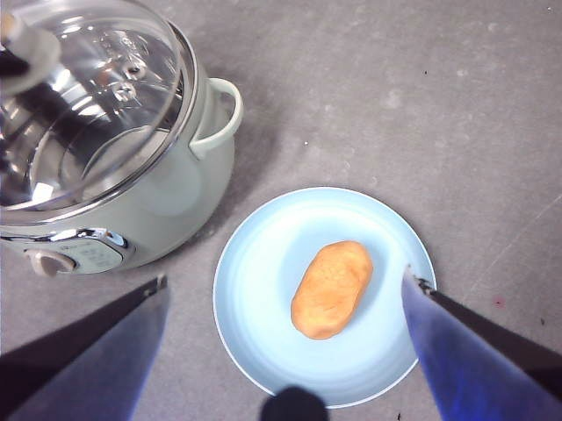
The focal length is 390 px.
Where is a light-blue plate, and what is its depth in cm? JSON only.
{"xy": [349, 367], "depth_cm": 34.2}
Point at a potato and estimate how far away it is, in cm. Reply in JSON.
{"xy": [335, 282], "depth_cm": 32.2}
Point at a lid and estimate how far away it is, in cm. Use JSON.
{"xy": [82, 124], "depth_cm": 44.3}
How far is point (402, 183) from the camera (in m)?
0.42
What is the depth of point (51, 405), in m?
0.07
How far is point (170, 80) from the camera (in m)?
0.41
